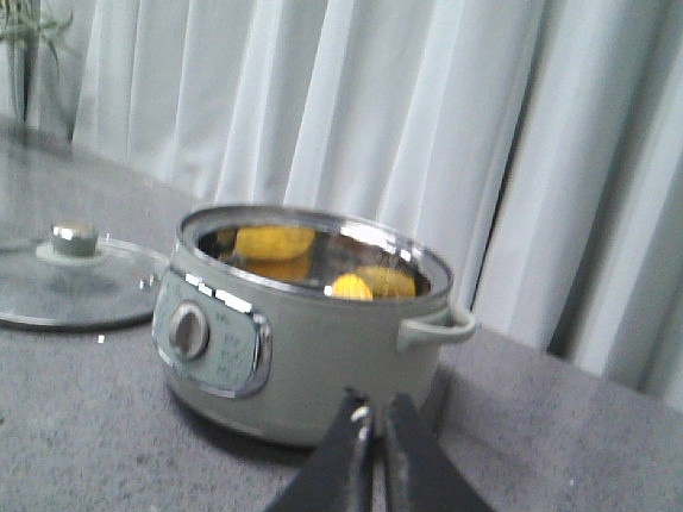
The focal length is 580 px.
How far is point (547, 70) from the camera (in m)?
0.715
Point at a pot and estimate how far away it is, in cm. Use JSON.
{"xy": [288, 306], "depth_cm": 40.0}
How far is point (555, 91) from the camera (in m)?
0.711
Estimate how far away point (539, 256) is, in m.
0.748
